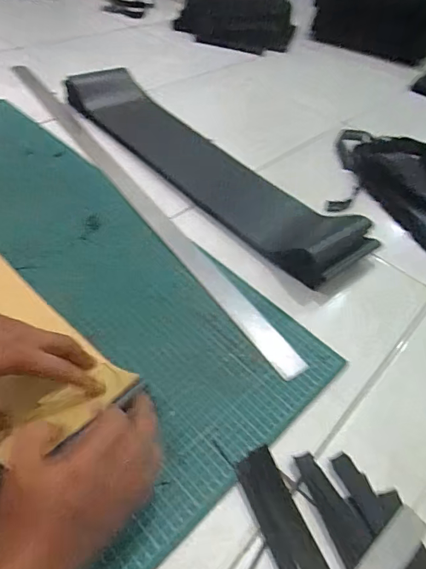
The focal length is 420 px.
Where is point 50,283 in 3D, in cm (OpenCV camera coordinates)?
(-22.6, -0.1, 58.7)

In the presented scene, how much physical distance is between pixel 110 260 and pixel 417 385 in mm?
460

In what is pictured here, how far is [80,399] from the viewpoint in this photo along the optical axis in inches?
17.26

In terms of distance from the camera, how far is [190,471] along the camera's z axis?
43.0 cm

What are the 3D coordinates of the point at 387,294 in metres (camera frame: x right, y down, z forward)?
(0.263, 0.015, 0.634)

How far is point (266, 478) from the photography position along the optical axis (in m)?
0.435

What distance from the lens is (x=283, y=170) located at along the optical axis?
87.2cm

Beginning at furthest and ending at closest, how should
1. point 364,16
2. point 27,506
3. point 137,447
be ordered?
point 364,16, point 137,447, point 27,506

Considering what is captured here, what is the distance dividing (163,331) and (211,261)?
6.16 inches

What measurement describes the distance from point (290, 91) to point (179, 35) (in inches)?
16.53

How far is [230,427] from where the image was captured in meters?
0.467

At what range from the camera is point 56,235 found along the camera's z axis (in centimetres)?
65.9

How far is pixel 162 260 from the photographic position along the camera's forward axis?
2.119 ft

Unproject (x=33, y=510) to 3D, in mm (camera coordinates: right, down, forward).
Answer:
(-130, 164, 306)

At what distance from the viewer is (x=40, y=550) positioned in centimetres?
29.4

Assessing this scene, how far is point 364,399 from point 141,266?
358 mm

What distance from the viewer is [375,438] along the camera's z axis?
47.8cm

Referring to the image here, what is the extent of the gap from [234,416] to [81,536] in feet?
0.688

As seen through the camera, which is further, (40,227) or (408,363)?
(40,227)

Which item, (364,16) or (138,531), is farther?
(364,16)

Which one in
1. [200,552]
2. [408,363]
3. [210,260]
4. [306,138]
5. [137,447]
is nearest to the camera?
[137,447]

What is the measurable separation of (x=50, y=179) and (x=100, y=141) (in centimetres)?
15.6

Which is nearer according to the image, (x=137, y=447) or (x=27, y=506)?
(x=27, y=506)
